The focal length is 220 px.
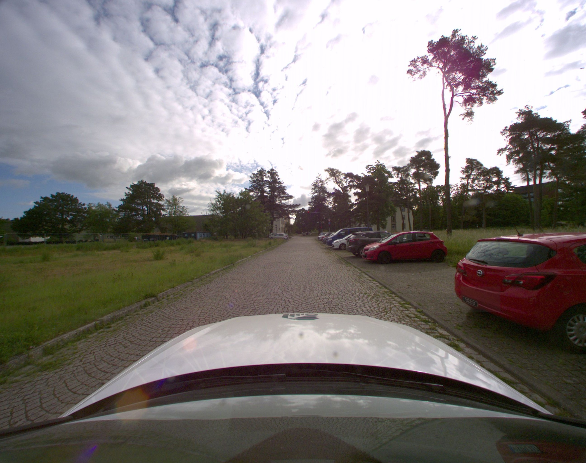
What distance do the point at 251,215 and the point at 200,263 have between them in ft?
107

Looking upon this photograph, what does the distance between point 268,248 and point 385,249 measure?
14021mm

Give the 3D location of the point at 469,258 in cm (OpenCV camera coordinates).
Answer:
(307, 51, 391)

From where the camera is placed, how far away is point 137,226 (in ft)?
202

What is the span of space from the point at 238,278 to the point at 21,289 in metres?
5.92

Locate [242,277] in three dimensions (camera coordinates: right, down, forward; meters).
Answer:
(-1.98, 1.68, 7.91)

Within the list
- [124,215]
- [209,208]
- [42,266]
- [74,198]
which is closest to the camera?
[42,266]

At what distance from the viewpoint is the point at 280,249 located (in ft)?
68.6

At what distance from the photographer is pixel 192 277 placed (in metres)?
7.75

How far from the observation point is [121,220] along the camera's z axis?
208 ft

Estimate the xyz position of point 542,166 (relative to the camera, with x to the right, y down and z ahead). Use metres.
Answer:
(42.09, -10.71, 37.54)

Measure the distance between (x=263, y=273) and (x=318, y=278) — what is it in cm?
231

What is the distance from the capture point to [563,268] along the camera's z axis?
291 centimetres

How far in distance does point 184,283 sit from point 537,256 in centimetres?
814

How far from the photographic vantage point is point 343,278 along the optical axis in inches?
293

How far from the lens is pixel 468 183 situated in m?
63.7

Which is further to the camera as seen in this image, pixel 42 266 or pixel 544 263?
pixel 42 266

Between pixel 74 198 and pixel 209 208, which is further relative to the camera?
pixel 74 198

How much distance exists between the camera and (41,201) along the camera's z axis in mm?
70115

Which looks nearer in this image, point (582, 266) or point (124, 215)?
point (582, 266)

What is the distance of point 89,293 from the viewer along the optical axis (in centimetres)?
565

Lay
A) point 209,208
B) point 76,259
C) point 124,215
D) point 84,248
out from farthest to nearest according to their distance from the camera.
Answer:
point 124,215
point 209,208
point 84,248
point 76,259

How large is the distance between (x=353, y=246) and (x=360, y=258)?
84 cm
